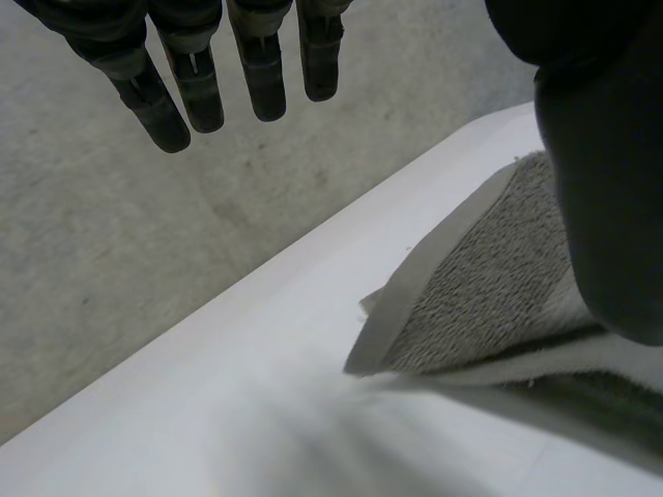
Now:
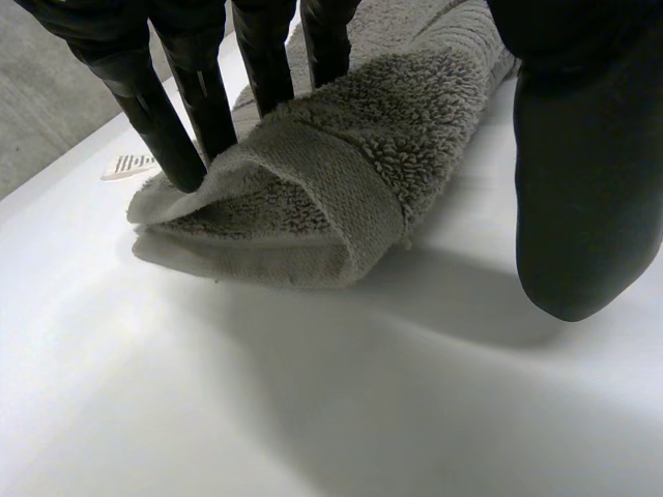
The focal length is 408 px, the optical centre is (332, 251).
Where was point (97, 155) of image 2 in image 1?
[284, 289]
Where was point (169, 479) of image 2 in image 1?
out of view
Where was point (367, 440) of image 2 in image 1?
out of view
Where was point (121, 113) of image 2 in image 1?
[293, 245]
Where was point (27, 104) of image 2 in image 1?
[224, 236]
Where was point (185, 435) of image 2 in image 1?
out of view
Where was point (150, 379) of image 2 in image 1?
out of view
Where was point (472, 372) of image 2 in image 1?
out of view
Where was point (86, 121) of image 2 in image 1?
[264, 251]
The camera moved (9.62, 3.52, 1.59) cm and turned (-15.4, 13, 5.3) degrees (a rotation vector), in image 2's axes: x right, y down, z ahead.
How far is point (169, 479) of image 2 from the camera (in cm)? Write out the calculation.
Match in image 1: out of view, so can't triangulate
Depth by eye ≈ 17.0 cm
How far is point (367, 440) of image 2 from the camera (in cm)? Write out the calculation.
Match in image 1: out of view, so can't triangulate
Depth by eye ≈ 15.6 cm
